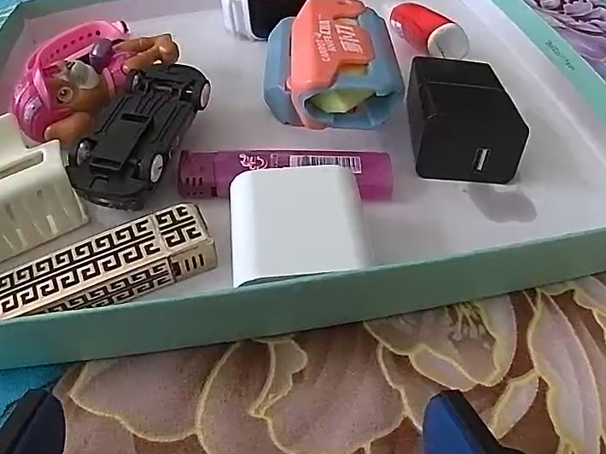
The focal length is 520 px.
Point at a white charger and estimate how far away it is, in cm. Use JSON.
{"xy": [296, 218], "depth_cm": 15.5}
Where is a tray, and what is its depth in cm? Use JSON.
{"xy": [595, 199], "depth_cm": 18.7}
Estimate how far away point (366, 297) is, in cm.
15.0
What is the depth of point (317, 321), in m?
0.157
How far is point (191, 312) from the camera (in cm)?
14.4
